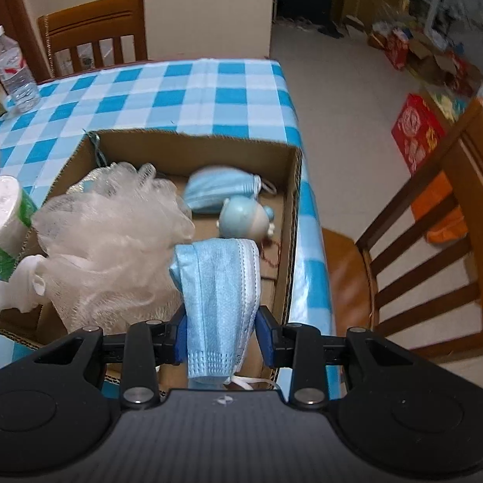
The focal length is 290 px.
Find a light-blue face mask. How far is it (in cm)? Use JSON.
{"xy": [210, 187], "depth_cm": 29.6}
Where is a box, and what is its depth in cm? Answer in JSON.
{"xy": [175, 155], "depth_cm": 31.5}
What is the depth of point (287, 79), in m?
1.760
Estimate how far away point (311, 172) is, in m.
1.334
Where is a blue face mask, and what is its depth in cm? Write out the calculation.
Pixel: (216, 275)
Endpoints: (213, 238), (222, 383)
Size in the image = sqrt((222 - 213)^2 + (383 - 238)^2) = 145 px
Physical size ≈ 7.3 cm
Depth = focal length * physical size / size in the image = 290 * 7.3 / 145 = 14.6 cm
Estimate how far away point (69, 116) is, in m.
0.446
